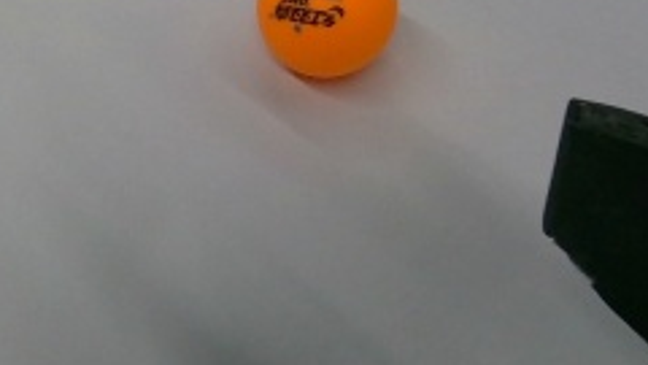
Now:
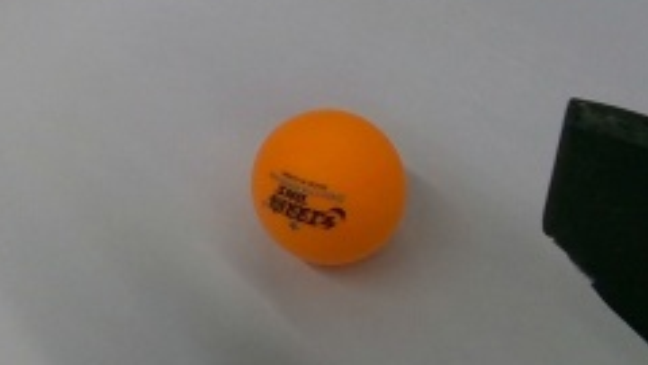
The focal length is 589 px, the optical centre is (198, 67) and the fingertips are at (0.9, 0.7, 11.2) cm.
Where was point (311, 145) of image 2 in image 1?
out of view
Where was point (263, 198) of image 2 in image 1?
[268, 11]
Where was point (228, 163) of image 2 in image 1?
[231, 5]
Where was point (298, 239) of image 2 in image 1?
[301, 44]
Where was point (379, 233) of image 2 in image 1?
[374, 37]
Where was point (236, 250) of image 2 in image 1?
[241, 75]
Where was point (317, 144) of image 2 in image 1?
out of view
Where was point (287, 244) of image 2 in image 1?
[290, 55]
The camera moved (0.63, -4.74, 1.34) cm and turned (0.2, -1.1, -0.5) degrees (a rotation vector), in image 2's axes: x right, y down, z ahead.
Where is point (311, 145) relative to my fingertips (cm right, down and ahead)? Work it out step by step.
Match in image 1: out of view, so can't triangulate
Estimated depth ≈ 14.6 cm
Right of the camera = (x - centre x) * depth / focal length = (311 - 198) * 14.6 / 589 = 2.8 cm
Down from the camera = (y - centre y) * depth / focal length = (145 - 67) * 14.6 / 589 = 1.9 cm
Offset = (right, down, depth) - fingertips = (2.8, 1.9, 14.6) - (0.9, 0.7, 11.2) = (1.9, 1.2, 3.4) cm
Between the fingers? no
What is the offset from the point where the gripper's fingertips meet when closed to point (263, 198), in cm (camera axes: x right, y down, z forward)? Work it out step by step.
Match in image 1: (268, 11)
Lens distortion: small
With the camera's turn undone = (268, 11) rotated by (-0.2, 1.1, 0.5) degrees = (280, 14)
Parallax in y = 14 - 198 = -184 px
Pixels from centre = 14 - 67 = -53 px
Depth = (focal length * move down - pixels from centre * move ahead) / parallax = (589 * (-4.74) - (-53) * 1.34) / (-184) = (-2791.86 - (-71.02)) / (-184) = -2720.84 / (-184) = 14.8 cm
Right of the camera = (x - centre x) * depth / focal length = (263 - 198) * 14.8 / 589 = 1.6 cm
Down from the camera = (y - centre y) * depth / focal length = (198 - 67) * 14.8 / 589 = 3.3 cm
Offset = (right, down, depth) - fingertips = (1.6, 3.3, 14.8) - (0.9, 0.7, 11.2) = (0.7, 2.6, 3.6) cm
Between the fingers? no
